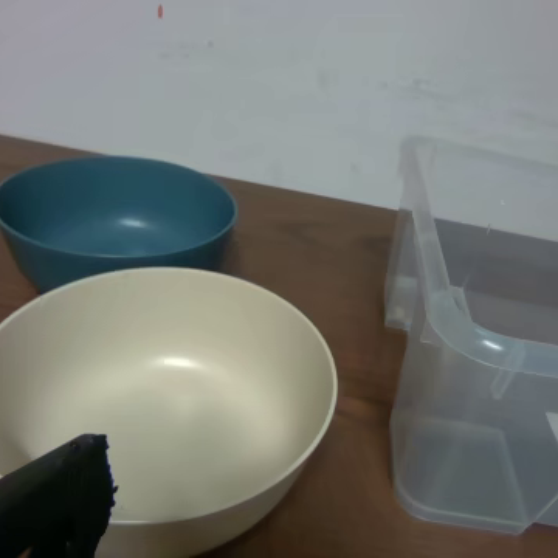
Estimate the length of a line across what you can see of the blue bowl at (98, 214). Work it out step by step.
Actual span ~ 15.3 cm
Opposite edges: (3, 232), (234, 202)
Apparent span = sqrt((234 - 3)**2 + (232 - 202)**2) = 233 px
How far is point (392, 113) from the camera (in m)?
0.587
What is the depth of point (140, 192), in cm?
43.8
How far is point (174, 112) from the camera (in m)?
0.595
